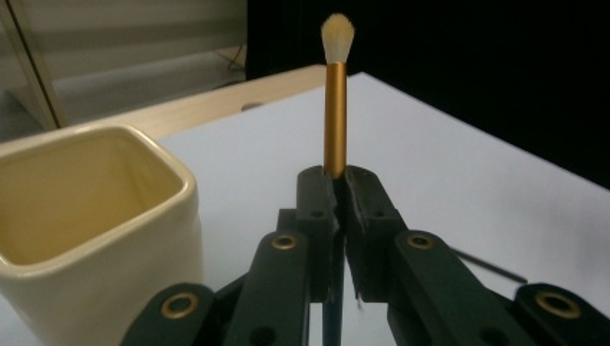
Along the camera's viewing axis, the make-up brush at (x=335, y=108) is 84 millimeters out.
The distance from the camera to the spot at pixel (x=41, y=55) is 1106 millimeters.
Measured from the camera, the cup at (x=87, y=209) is 190 millimeters away.
